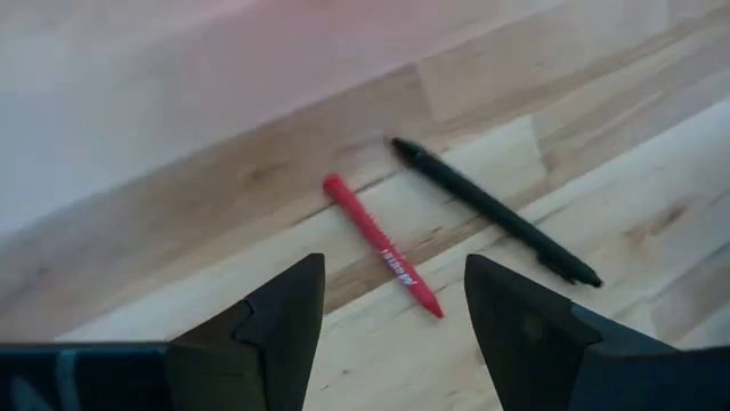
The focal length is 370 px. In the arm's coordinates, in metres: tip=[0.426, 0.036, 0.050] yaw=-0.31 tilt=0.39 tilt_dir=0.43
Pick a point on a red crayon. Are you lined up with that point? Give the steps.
Red crayon: at (338, 192)
Where the gripper would land: (352, 240)
Gap right in the picture ≈ -0.006 m
Gap up in the picture ≈ 0.022 m
Picture right, in the arm's axes = (cos(yaw), sin(yaw)) = (cos(-0.31), sin(-0.31)) = (0.952, -0.305)
Picture up, in the arm's axes = (-sin(yaw), cos(yaw)) = (0.305, 0.952)
Move = gap right × picture right + gap up × picture up = -0.006 × (0.952, -0.305) + 0.022 × (0.305, 0.952) = (0.001, 0.023) m
Goal = tip + move = (0.426, 0.036) + (0.001, 0.023) = (0.427, 0.059) m
Distance to move = √(0.001² + 0.023²) = 0.023 m
Lined up (within 0.02 m)? 0.023 ≥ 0.02, so no
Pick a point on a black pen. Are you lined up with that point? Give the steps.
Black pen: at (556, 257)
Where the gripper would land: (352, 240)
Gap right in the picture ≈ 0.109 m
Gap up in the picture ≈ -0.013 m
Picture right, in the arm's axes = (cos(yaw), sin(yaw)) = (cos(-0.31), sin(-0.31)) = (0.952, -0.305)
Picture up, in the arm's axes = (-sin(yaw), cos(yaw)) = (0.305, 0.952)
Move = gap right × picture right + gap up × picture up = 0.109 × (0.952, -0.305) + (-0.013) × (0.305, 0.952) = (0.100, -0.046) m
Goal = tip + move = (0.426, 0.036) + (0.100, -0.046) = (0.526, -0.010) m
Distance to move = √(0.100² + (-0.046)²) = 0.110 m
Lined up (within 0.02 m)? 0.110 ≥ 0.02, so no
